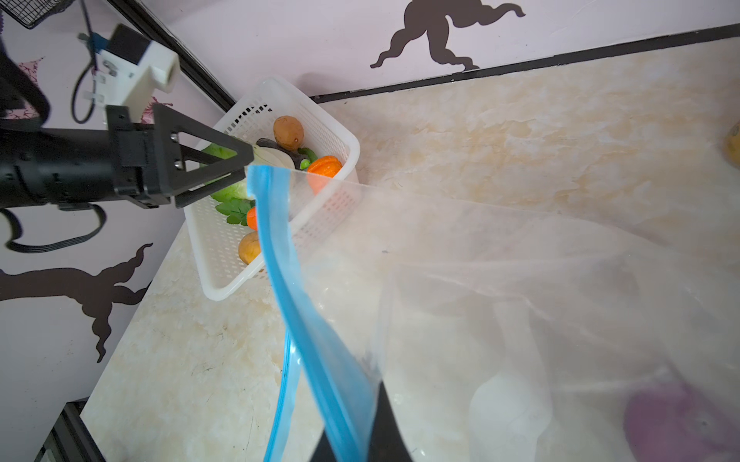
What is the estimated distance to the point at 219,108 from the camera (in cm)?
73.8

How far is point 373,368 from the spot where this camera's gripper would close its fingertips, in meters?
0.231

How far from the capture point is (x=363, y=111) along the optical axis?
1.647 ft

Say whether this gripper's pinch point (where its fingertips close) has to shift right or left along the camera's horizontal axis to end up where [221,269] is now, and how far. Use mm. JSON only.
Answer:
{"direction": "left", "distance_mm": 190}

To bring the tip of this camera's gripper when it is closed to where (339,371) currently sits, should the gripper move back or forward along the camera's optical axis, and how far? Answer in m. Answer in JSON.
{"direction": "back", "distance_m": 0.019}

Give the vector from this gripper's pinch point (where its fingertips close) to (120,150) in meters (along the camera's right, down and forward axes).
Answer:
(-0.178, -0.099, 0.100)

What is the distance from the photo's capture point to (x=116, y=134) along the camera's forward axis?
0.194 m

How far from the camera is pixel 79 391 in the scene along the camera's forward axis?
1.801ft

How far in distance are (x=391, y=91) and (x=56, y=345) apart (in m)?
0.820

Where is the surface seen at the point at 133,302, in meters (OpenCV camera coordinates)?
(-0.534, 0.187, 0.613)

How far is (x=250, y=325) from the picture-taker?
40.8cm

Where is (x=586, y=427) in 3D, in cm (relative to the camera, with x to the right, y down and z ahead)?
(18.3, 15.6, 20.7)

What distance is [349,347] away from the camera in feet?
1.050

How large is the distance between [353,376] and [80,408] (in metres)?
0.784

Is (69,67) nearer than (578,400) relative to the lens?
No

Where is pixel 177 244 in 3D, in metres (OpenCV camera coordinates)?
(-0.418, 0.056, 0.597)

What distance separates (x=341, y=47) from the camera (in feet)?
1.651

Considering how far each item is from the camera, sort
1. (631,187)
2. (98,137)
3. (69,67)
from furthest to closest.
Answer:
(69,67) > (631,187) > (98,137)

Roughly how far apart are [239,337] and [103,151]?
0.302 metres

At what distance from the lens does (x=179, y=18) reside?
1.841 feet

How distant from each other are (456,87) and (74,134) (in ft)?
1.528

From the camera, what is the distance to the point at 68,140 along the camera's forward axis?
0.655ft

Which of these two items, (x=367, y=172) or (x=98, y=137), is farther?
(x=367, y=172)

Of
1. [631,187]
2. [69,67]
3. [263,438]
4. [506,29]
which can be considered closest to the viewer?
[631,187]

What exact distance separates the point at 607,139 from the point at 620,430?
26.8 centimetres

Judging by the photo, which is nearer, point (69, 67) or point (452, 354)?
point (452, 354)

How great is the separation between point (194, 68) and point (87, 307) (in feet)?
1.854
